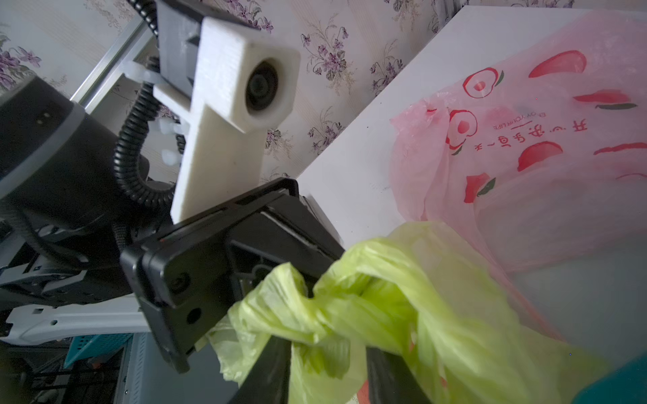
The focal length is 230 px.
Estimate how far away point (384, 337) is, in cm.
7.4
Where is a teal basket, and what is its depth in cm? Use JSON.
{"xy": [88, 345], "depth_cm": 60.7}
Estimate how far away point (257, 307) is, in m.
0.080
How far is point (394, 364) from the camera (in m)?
0.068
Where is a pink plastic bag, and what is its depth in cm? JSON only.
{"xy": [520, 160], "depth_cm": 32.4}
